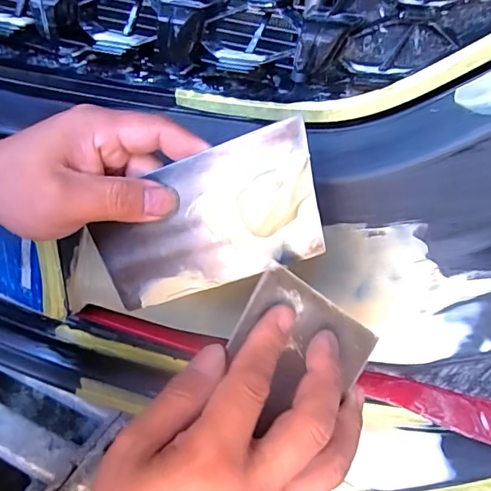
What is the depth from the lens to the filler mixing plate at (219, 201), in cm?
25.8
